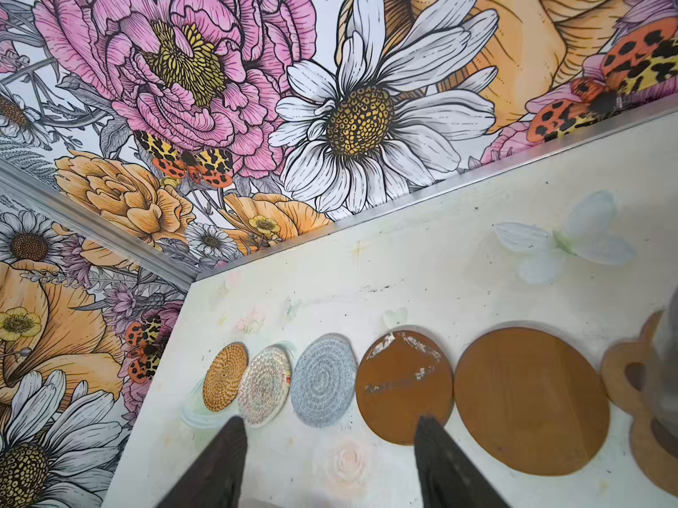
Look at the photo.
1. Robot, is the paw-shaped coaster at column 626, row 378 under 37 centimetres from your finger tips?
Yes.
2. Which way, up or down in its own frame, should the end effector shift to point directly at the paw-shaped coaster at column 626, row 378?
Down.
